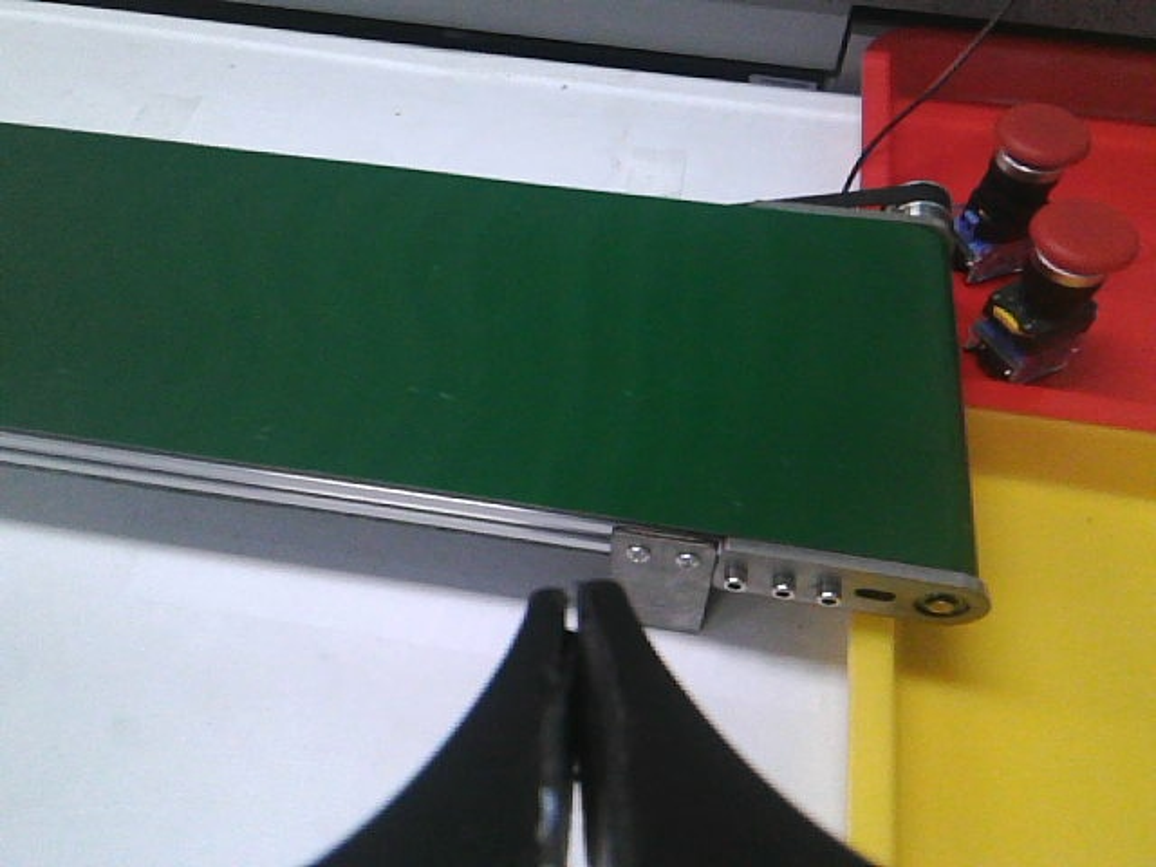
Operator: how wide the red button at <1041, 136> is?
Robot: 3.7 cm.
